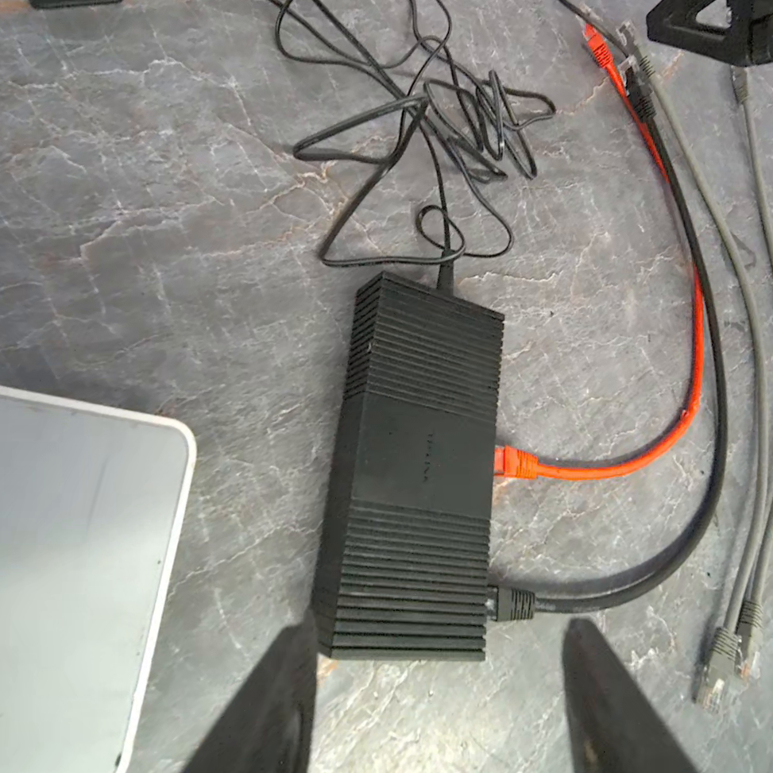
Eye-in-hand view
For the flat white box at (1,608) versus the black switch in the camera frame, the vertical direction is down.
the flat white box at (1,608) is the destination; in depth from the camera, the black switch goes closer
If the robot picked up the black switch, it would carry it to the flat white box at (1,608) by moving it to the left in the frame.
